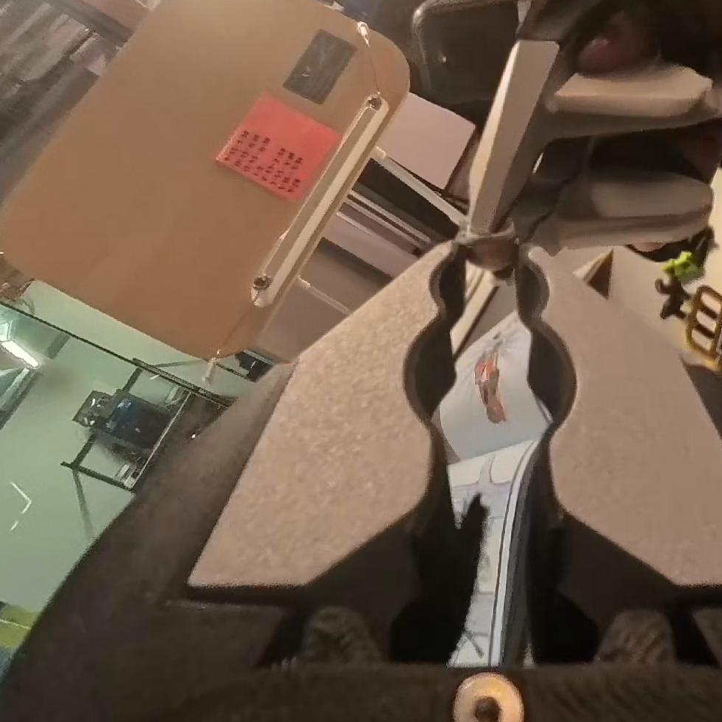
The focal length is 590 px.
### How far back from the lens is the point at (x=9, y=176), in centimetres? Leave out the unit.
388.9

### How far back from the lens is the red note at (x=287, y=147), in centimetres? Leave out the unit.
54.4

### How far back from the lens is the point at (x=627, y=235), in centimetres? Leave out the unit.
16.4

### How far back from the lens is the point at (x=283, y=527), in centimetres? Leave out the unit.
7.6

